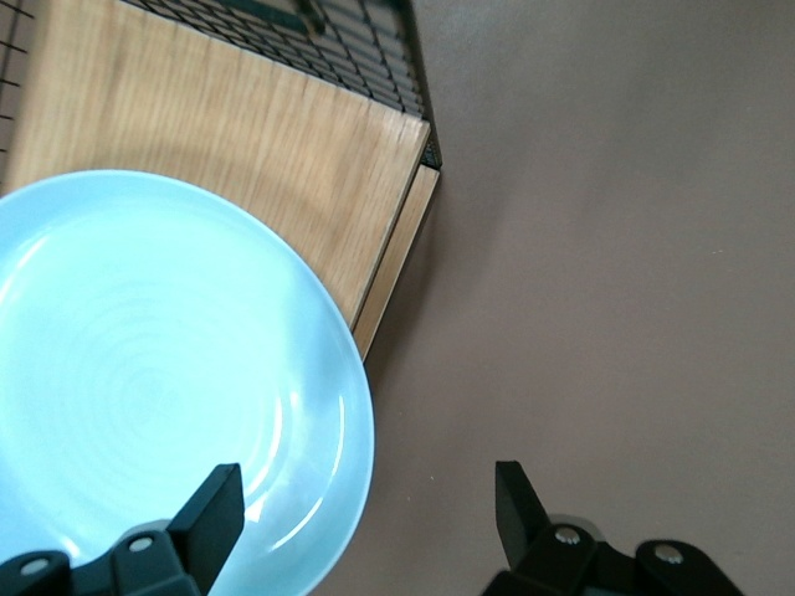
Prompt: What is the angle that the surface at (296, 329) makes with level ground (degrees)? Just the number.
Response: 14

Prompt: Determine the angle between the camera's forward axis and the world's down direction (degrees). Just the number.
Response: 11

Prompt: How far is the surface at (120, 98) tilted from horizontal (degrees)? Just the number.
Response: 0

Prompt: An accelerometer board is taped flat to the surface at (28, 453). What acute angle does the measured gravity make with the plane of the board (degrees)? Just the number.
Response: 77

